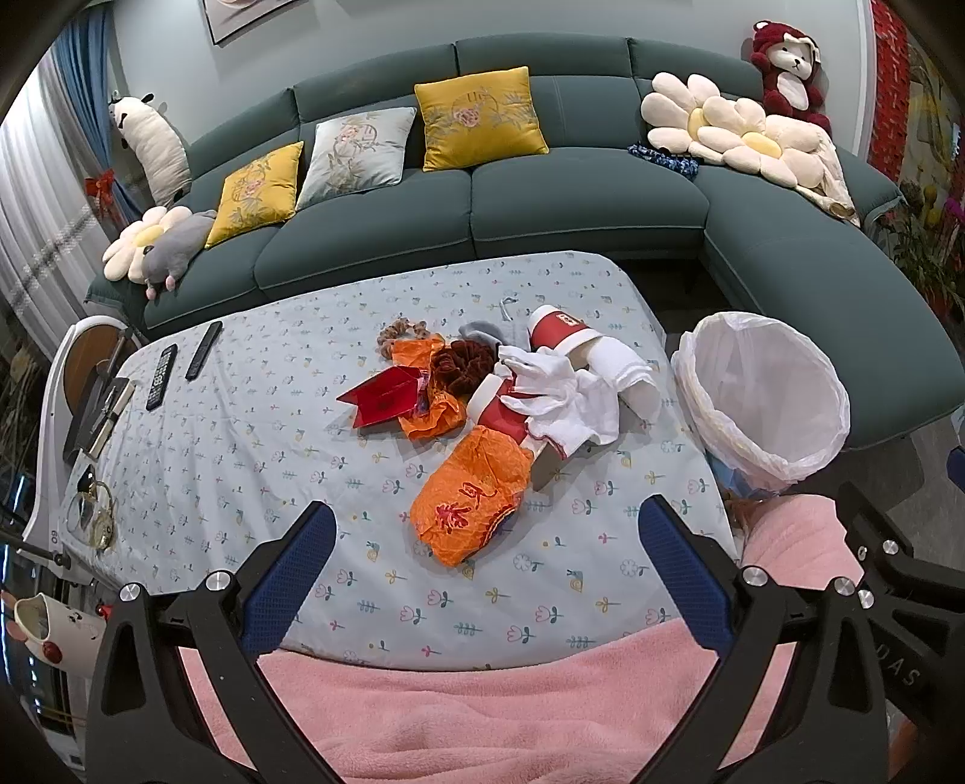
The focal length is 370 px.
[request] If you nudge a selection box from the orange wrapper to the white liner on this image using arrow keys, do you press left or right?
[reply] right
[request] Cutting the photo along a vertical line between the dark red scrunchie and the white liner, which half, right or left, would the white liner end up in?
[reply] right
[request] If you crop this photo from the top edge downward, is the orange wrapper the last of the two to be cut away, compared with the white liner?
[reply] yes
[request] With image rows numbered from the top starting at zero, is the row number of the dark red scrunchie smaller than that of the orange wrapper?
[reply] yes
